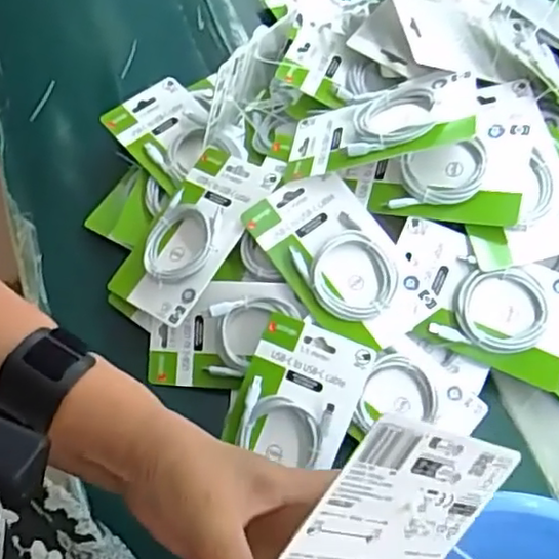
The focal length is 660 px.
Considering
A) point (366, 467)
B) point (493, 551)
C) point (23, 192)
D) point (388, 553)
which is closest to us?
point (366, 467)

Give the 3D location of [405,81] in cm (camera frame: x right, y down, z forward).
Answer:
(12.6, -19.7, 66.4)

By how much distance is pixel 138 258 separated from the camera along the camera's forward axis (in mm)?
675

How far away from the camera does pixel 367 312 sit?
0.592 m

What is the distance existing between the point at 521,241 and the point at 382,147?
15.5cm

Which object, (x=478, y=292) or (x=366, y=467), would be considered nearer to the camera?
(x=366, y=467)

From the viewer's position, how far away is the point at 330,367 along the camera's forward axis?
0.589 m

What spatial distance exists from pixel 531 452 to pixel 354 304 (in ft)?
0.712

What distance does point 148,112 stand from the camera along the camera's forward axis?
0.734 metres

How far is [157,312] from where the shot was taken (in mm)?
628

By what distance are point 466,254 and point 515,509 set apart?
0.762ft

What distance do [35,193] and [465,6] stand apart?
51.2 cm

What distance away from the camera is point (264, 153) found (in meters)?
0.701

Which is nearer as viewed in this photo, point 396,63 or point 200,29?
point 396,63

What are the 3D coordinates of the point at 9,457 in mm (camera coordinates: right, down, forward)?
(-122, 81, 300)

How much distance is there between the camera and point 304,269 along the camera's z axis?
613 millimetres

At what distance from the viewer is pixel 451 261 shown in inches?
24.04

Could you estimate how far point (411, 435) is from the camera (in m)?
0.263

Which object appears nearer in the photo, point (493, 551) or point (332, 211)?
point (493, 551)

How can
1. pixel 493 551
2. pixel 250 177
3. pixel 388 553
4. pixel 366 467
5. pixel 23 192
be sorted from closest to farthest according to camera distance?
1. pixel 366 467
2. pixel 388 553
3. pixel 493 551
4. pixel 250 177
5. pixel 23 192

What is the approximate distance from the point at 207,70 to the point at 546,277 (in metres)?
0.483

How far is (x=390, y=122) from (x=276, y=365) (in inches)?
10.17

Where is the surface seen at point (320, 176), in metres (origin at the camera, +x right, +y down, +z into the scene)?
(0.039, -0.098, 0.636)
